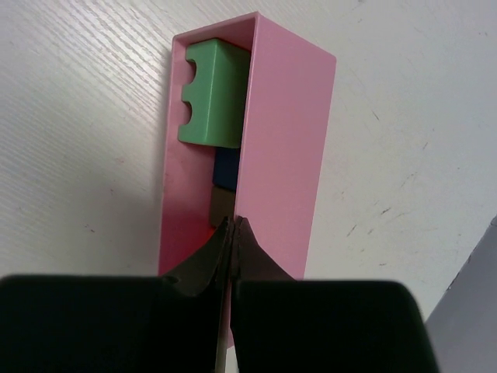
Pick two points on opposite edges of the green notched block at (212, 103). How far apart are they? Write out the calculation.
True size ≈ 5.7 cm
Edges: (208, 145), (219, 40)
Size in pixels = √((219 − 208)² + (145 − 40)²) = 106 px
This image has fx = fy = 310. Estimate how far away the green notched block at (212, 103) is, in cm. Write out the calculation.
Depth = focal length × true size / size in pixels = 310 × 5.7 / 106 = 16.7 cm
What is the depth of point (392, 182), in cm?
30.5
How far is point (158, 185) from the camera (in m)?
0.220
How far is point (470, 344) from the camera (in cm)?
37.8
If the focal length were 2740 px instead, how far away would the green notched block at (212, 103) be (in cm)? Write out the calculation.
Depth = focal length × true size / size in pixels = 2740 × 5.7 / 106 = 147.3 cm
